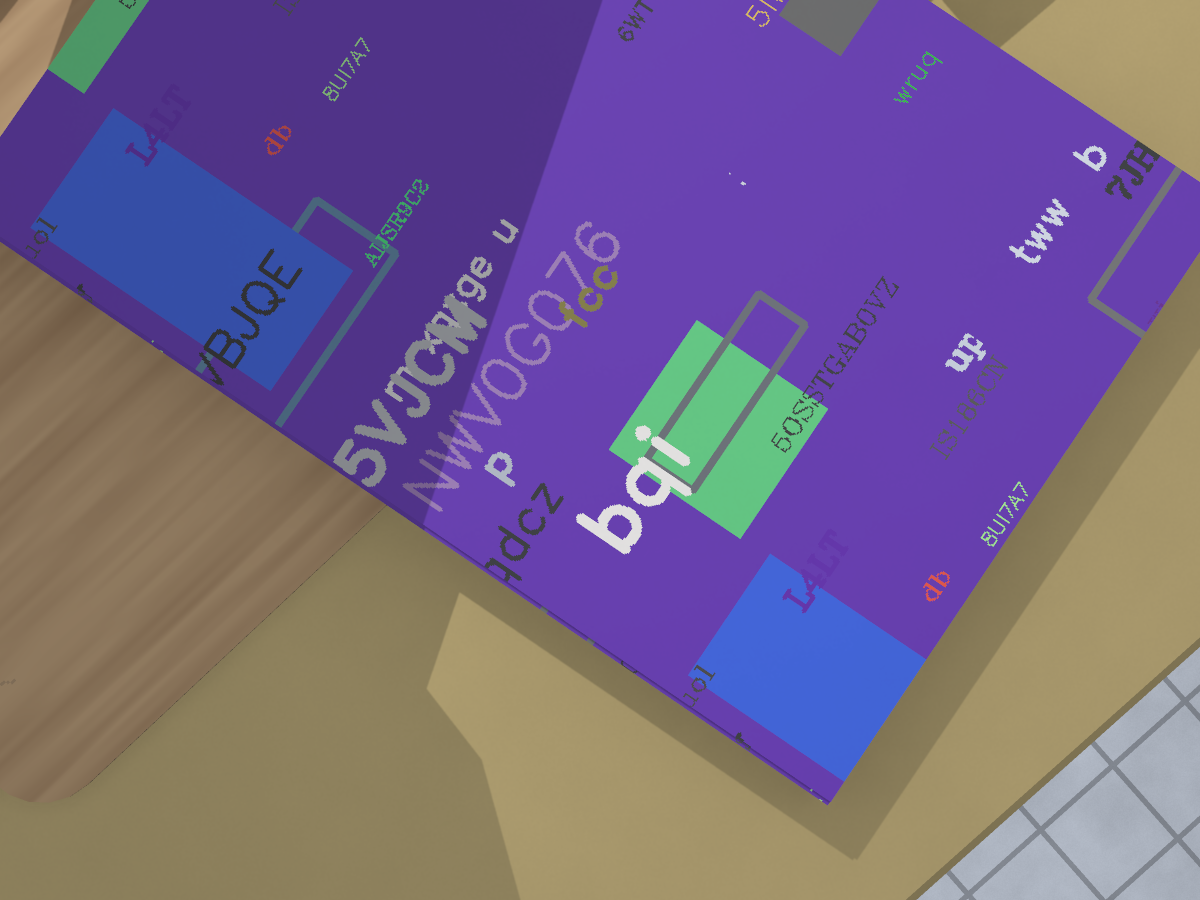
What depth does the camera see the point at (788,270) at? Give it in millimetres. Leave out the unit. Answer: 500
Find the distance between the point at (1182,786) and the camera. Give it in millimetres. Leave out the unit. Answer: 1406
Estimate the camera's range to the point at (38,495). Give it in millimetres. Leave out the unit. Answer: 516
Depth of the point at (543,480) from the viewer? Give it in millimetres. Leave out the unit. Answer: 498
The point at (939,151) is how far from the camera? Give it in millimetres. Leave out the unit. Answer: 501
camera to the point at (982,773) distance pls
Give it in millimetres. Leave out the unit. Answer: 514
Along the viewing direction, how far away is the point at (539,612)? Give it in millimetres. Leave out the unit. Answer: 516
